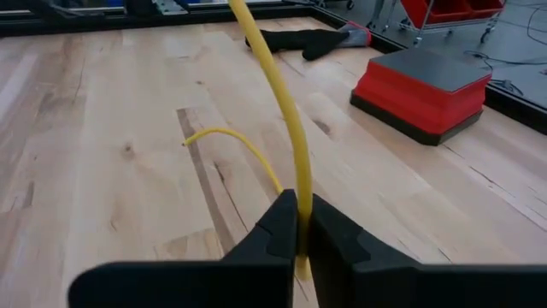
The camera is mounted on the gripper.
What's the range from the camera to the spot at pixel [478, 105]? 0.301m
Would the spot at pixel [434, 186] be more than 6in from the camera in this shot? yes
